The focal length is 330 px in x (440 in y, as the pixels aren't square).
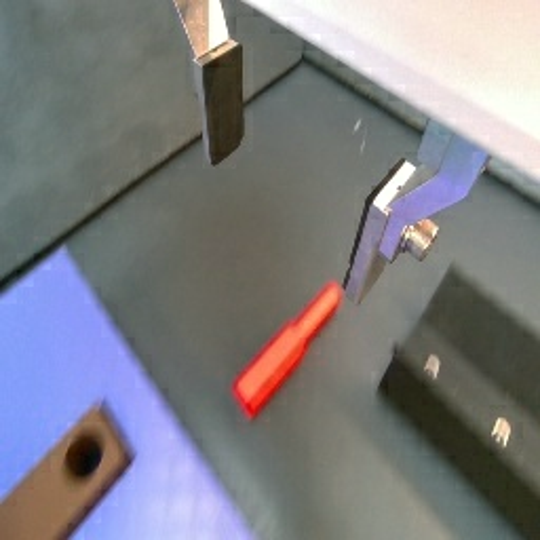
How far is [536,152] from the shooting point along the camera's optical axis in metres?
0.06

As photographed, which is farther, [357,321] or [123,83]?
[123,83]

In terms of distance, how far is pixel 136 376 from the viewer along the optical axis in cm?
19.2

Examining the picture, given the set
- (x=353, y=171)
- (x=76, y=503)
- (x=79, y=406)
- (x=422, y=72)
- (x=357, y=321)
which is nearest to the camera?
(x=422, y=72)

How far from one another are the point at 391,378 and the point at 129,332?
7.89 inches

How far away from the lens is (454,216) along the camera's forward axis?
1.053 ft

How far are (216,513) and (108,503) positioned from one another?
5.4cm

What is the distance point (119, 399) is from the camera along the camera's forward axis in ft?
0.61

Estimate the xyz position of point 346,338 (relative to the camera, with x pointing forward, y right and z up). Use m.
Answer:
(0.262, 0.066, -0.039)

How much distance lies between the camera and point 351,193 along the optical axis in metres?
0.34

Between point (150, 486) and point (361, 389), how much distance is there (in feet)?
0.50

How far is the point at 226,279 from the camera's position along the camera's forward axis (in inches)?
11.40

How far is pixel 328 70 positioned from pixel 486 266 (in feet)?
0.88

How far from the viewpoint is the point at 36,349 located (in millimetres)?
201

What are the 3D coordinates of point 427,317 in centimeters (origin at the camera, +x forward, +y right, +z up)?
(25.9, 12.9, -2.7)

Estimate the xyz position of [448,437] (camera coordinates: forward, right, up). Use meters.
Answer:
(0.206, 0.116, -0.078)

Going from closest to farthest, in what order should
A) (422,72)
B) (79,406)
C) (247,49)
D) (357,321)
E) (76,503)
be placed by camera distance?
(422,72), (76,503), (79,406), (357,321), (247,49)

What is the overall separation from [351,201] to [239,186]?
0.375 ft

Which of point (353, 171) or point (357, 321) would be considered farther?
point (353, 171)

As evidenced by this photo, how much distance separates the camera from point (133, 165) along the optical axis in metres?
0.34

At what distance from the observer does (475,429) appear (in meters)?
0.18

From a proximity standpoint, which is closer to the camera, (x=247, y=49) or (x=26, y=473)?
(x=26, y=473)

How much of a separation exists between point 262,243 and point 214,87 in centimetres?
16.1
